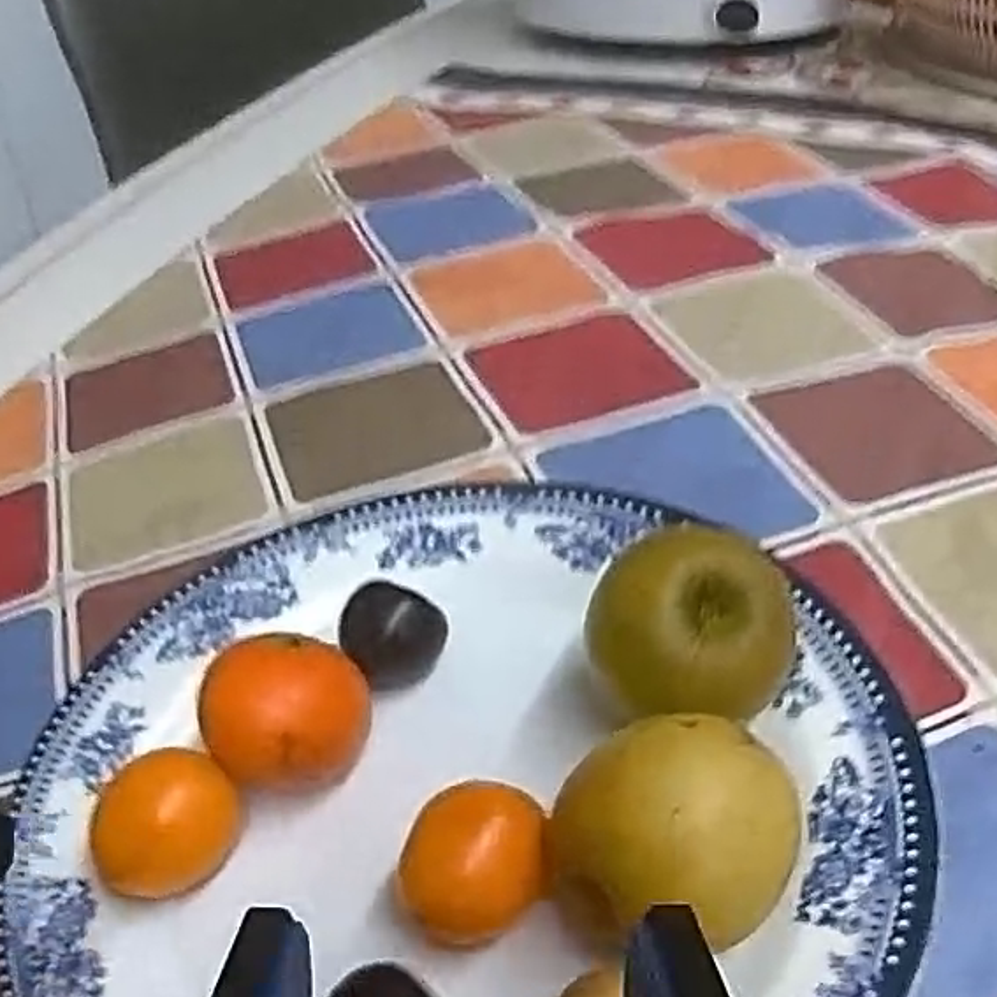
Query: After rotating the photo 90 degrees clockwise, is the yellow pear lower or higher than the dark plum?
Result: Lower
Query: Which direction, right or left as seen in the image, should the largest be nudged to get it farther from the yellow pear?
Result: Left
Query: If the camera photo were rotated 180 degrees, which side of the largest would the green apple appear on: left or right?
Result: Left
